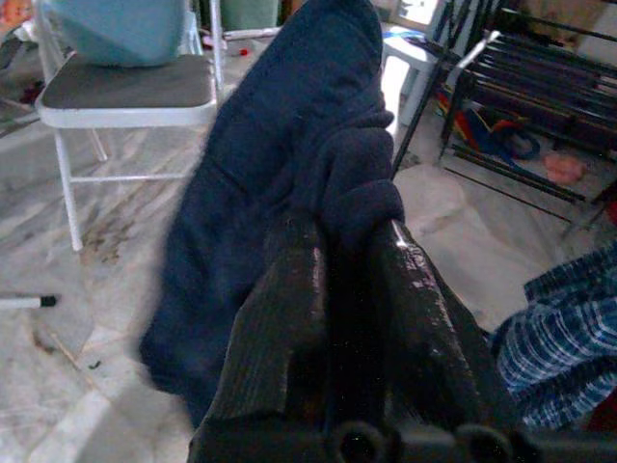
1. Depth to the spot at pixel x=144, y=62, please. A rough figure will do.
approximately 96 centimeters
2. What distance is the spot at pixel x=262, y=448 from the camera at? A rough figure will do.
approximately 5 centimeters
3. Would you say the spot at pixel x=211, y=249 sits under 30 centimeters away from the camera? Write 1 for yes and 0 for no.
1
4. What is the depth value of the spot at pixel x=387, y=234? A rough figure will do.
approximately 8 centimeters
